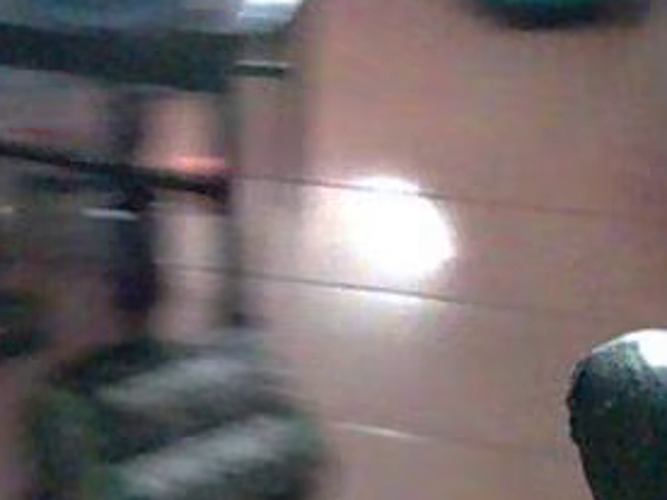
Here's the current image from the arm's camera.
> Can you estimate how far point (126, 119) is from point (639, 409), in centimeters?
around 102.1 centimeters
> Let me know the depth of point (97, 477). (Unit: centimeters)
around 83.3 centimeters
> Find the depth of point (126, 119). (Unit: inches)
around 42.1 inches
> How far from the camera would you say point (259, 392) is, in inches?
around 36.1 inches
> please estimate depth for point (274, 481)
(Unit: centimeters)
around 86.5 centimeters
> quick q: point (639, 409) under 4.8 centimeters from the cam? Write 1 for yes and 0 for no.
0
